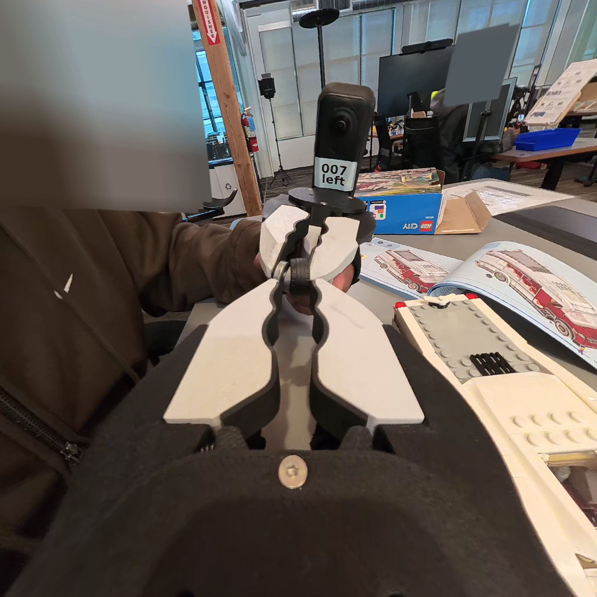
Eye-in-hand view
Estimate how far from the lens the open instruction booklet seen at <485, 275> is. 27.0 centimeters
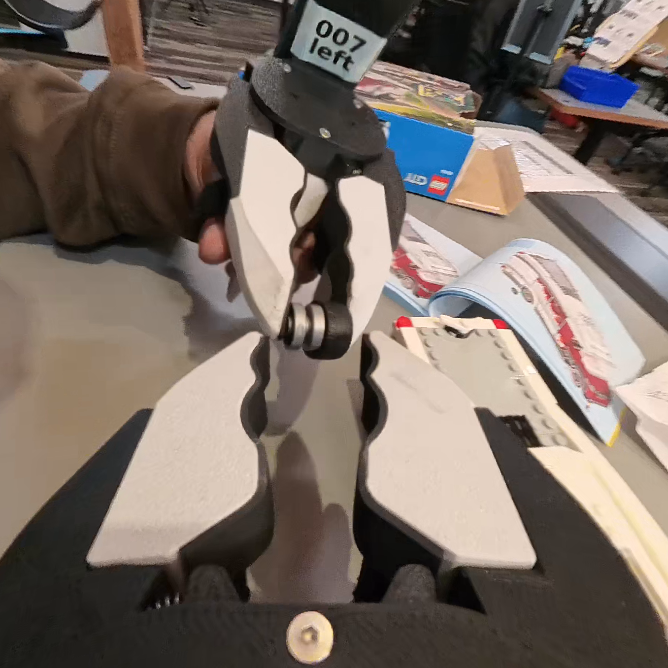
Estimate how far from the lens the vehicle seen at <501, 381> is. 19.0 centimeters
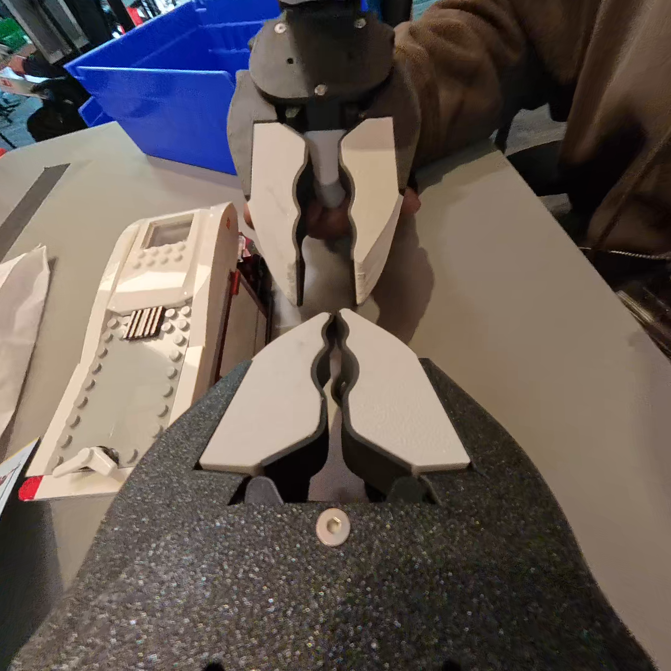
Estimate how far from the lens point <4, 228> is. 37.3 centimeters
